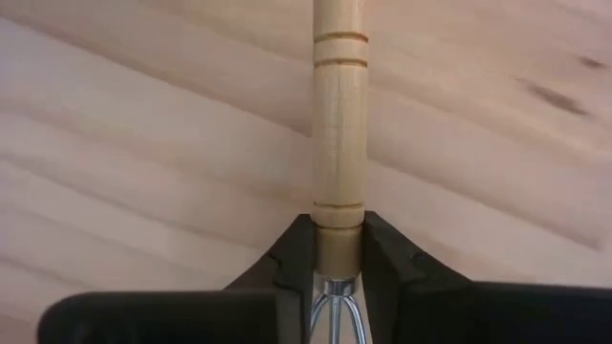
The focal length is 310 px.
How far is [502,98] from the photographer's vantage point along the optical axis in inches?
5.14

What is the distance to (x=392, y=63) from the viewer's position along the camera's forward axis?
0.424 ft

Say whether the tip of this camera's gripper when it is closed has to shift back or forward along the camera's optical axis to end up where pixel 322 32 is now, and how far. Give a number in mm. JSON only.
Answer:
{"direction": "back", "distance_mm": 17}

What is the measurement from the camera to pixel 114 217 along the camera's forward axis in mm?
131

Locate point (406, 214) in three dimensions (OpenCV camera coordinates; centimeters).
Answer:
(4.4, 1.7, 13.2)

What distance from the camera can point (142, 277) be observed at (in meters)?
0.13

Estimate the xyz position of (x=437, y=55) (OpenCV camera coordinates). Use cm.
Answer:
(5.6, -5.0, 12.9)

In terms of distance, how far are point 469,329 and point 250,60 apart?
119 millimetres

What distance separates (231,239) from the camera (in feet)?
0.43

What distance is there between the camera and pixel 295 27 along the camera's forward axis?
128 mm

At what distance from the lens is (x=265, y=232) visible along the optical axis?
0.13 metres

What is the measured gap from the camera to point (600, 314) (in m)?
0.04

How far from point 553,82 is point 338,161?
0.11 metres

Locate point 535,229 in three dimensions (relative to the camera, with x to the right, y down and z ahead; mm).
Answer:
(101, 24, 133)

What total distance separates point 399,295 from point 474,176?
0.09m

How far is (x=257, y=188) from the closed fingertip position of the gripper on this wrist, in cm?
3.9

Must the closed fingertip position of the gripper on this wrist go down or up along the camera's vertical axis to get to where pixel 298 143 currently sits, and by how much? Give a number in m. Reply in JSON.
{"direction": "up", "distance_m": 0.031}

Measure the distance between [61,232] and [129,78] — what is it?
7.2 cm

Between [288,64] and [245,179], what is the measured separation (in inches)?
2.01

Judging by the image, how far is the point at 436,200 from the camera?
0.13 metres

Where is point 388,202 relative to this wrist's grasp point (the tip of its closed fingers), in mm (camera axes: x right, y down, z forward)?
(26, -7, 23)

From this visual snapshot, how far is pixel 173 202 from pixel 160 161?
1.8 centimetres
